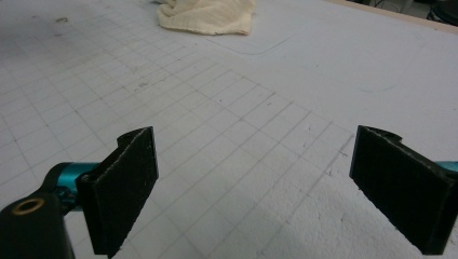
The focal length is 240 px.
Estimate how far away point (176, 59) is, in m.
0.268
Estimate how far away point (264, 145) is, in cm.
18.0
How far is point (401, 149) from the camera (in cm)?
7.4
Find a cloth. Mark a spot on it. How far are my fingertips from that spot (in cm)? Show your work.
Where the fingertips would meet: at (247, 142), depth ≈ 11.2 cm
Cloth: at (209, 15), depth ≈ 31.0 cm
Ahead = object depth − fingertip depth = 31.0 − 11.2 = 19.8 cm
Right of the fingertips ≈ -3.5 cm
Down from the fingertips ≈ -15.7 cm
Distance = √(ahead² + right² + down²) = √(19.8² + (-3.5)² + (-15.7)²) = 25.5 cm
